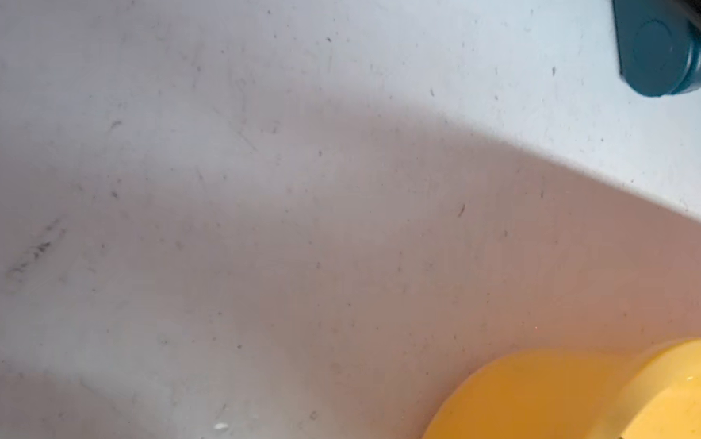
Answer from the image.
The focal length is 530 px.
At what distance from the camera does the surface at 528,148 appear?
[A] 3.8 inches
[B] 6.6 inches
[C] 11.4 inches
B
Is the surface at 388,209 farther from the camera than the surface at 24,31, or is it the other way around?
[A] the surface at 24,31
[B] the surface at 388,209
B
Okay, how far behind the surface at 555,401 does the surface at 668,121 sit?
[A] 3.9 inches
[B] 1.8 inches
A
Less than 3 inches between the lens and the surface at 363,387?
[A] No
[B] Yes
A
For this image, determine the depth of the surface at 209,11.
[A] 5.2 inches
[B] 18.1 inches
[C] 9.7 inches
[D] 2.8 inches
A
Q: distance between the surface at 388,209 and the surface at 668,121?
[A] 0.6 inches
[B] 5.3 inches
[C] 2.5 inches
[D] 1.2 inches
B
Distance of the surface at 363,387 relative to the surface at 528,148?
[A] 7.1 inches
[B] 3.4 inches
B
